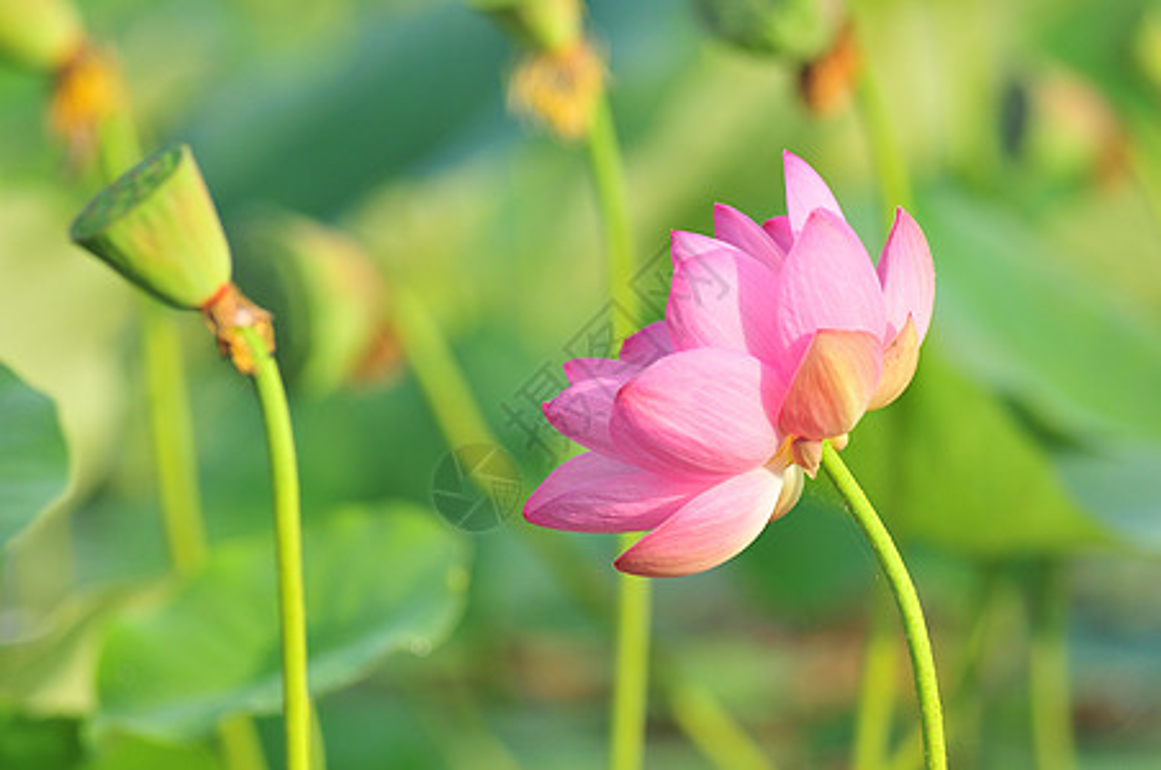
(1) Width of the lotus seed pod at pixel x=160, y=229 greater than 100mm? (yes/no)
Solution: no
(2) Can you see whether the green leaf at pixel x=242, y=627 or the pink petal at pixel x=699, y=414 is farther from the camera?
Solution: the green leaf
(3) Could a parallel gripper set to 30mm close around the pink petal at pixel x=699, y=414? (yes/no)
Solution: no
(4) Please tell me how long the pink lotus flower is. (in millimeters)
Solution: approximately 156mm
